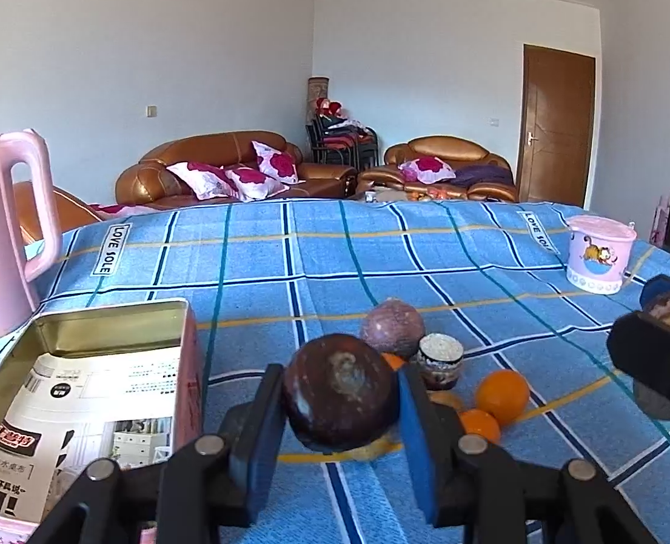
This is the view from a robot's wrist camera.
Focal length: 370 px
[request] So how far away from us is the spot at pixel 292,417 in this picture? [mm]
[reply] 103 millimeters
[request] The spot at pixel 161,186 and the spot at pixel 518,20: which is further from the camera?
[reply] The spot at pixel 518,20
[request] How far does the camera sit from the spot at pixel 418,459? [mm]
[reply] 80 millimeters
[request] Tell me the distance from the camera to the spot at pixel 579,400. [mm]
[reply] 220 millimeters
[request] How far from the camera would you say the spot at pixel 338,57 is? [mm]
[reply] 4133 millimeters
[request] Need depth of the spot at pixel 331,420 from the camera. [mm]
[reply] 99 millimeters
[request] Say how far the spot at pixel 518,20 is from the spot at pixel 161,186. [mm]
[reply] 4116 millimeters
